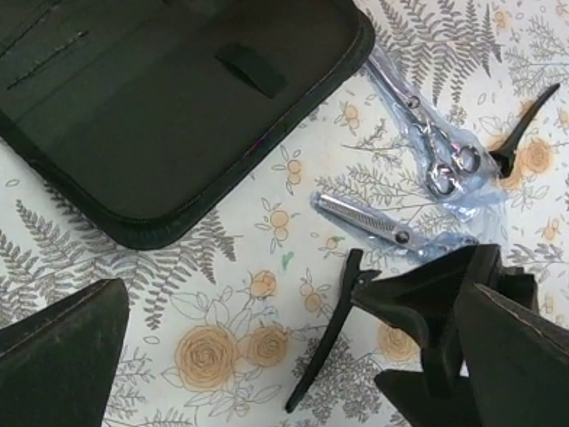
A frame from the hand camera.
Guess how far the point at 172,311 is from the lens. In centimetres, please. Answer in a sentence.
Relative to the camera, the point at 172,311 sits at a depth of 33.9 centimetres.
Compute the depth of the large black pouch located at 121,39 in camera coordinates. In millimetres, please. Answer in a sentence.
In camera coordinates, the large black pouch located at 121,39 has a depth of 329 millimetres.
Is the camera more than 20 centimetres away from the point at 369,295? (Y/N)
Y
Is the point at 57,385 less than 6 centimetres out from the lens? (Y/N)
N
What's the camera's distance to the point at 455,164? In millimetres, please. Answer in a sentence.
In this image, the depth of the point at 455,164 is roughly 438 millimetres.
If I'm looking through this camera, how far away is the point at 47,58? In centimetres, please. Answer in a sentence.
Relative to the camera, the point at 47,58 sits at a depth of 31.0 centimetres.
